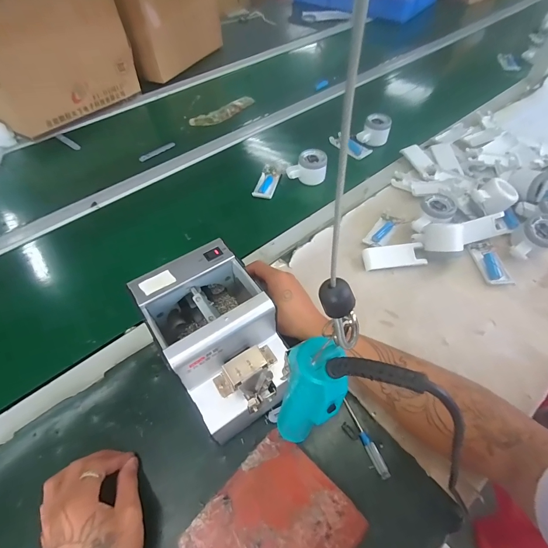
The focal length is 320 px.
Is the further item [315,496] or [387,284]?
[387,284]

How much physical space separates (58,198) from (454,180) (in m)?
1.02

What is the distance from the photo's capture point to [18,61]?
2.303ft

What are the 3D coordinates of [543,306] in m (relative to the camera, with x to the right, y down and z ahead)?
(0.428, 0.052, 0.516)

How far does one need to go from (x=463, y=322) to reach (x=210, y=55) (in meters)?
1.18

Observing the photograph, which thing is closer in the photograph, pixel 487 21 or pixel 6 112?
pixel 6 112

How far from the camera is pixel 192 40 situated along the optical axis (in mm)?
1039

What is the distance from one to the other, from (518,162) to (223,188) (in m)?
0.62

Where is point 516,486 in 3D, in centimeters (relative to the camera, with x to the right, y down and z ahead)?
(24.2, 21.2, 32.4)

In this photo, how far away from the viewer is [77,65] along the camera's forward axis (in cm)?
79.5

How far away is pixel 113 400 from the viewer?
42.8cm

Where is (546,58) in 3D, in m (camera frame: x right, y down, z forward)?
(0.771, -0.609, 0.918)

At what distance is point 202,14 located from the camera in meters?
1.04

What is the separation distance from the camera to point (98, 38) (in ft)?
2.66

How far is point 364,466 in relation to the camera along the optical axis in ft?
1.27

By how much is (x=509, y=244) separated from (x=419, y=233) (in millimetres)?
163

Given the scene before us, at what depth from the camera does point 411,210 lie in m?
0.62

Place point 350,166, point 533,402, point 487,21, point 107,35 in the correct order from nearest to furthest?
point 533,402
point 350,166
point 107,35
point 487,21

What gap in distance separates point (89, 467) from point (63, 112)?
83.0 cm

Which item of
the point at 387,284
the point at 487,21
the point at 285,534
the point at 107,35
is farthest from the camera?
the point at 487,21

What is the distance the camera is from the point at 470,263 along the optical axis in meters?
0.56

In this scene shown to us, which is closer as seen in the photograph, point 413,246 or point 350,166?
point 413,246

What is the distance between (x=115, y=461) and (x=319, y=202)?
0.58 metres
